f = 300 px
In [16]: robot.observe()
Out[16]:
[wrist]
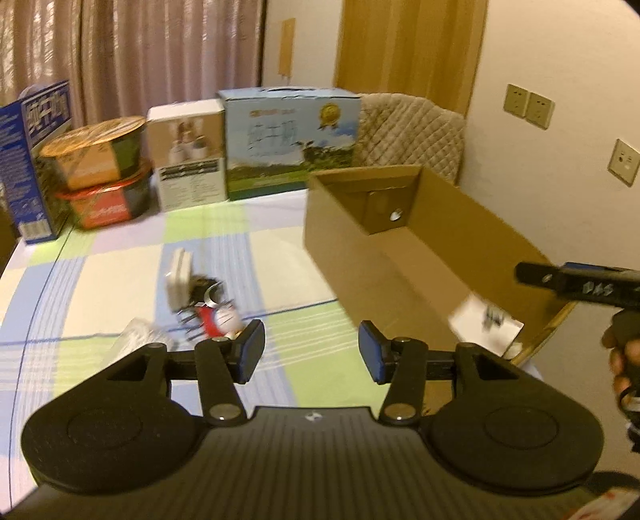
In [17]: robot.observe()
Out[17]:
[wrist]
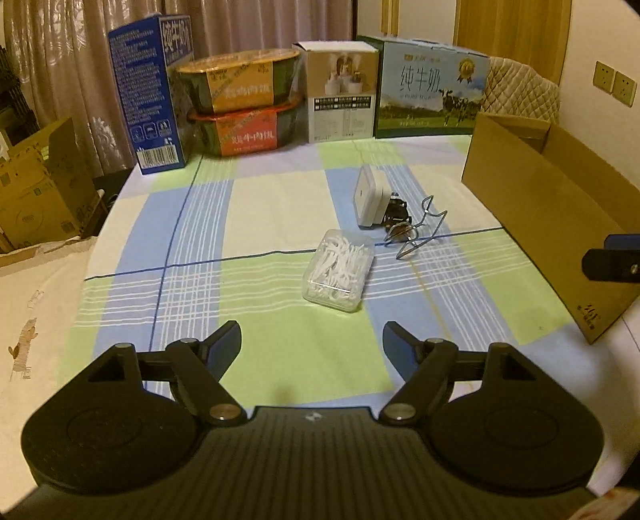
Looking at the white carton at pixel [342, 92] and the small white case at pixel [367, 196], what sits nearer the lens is the small white case.
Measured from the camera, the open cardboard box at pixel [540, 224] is thirty centimetres away.
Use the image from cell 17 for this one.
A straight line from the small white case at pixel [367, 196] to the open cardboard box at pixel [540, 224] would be twenty-three centimetres long.
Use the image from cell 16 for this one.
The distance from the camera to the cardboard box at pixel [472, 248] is forty-one centimetres.
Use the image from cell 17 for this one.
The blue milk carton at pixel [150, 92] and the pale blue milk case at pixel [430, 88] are fifty-one centimetres apart.
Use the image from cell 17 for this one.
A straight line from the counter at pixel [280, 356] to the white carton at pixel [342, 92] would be forty-five centimetres long.
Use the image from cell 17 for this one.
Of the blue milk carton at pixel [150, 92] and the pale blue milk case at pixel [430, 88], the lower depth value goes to the blue milk carton.
